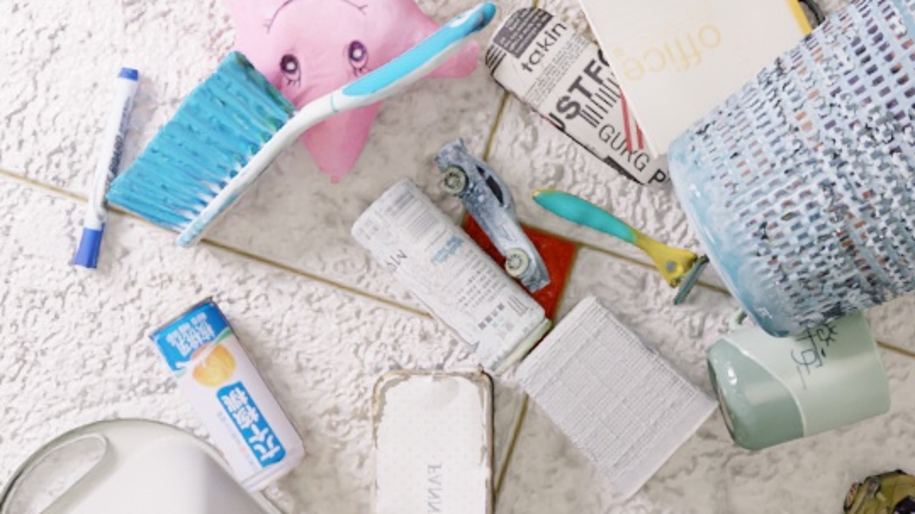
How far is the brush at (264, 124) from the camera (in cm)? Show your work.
Edges: (168, 229), (490, 1)
True size parallel to the image plane ~ 25.9 cm
Size in the image = sqrt((490 - 168)**2 + (229 - 1)**2) = 395 px
Focal length ~ 1560 px
Distance from the camera = focal length * true size / size in the image = 1560 * 25.9 / 395 = 102.3 cm
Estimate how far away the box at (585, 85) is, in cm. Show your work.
Edges: (487, 45), (665, 178)
True size parallel to the image plane ~ 15.6 cm
Size in the image = sqrt((665 - 487)**2 + (178 - 45)**2) = 222 px
Distance from the camera = focal length * true size / size in the image = 1560 * 15.6 / 222 = 109.6 cm
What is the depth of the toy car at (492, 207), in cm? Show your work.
Edges: (444, 146), (546, 285)
True size parallel to the image plane ~ 12.0 cm
Size in the image = sqrt((546 - 444)**2 + (285 - 146)**2) = 172 px
Distance from the camera = focal length * true size / size in the image = 1560 * 12.0 / 172 = 108.8 cm
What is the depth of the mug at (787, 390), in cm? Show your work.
Edges: (711, 382), (888, 382)
True size parallel to the image plane ~ 12.2 cm
Size in the image = 888 - 711 = 177 px
Distance from the camera = focal length * true size / size in the image = 1560 * 12.2 / 177 = 107.5 cm
